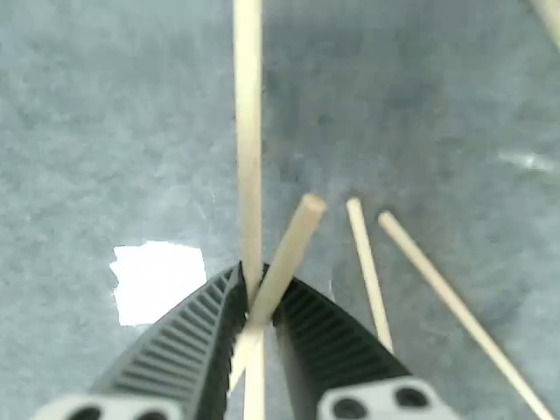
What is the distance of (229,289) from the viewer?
11.3 centimetres

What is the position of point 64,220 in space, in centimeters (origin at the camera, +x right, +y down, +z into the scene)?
(-9.2, 0.4, 17.1)

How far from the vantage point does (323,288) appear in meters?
0.185

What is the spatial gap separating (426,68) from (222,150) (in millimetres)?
87

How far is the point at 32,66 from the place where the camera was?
0.495ft

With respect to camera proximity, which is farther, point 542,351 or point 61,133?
point 542,351

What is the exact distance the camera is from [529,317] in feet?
0.633

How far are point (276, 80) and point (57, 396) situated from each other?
0.188 metres

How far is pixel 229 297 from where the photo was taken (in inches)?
4.33

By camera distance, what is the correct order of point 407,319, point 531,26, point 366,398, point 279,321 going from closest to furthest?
point 366,398
point 279,321
point 531,26
point 407,319

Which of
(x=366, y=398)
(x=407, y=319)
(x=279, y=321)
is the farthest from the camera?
(x=407, y=319)

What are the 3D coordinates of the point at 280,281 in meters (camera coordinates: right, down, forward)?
(0.001, 0.020, 0.113)

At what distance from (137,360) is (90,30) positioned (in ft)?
0.404

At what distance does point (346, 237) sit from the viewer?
7.00 inches

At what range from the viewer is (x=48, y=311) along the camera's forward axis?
185mm

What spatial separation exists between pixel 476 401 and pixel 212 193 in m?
0.174

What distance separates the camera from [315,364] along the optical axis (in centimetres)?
8.8

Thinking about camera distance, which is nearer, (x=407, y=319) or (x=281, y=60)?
(x=281, y=60)

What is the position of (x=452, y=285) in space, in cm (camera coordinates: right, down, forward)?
(8.2, 3.5, 18.6)

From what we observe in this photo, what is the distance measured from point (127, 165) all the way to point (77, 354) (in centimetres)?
9.9

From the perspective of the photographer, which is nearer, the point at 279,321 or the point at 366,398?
the point at 366,398

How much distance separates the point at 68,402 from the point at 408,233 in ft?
0.476

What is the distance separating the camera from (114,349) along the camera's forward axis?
192 mm
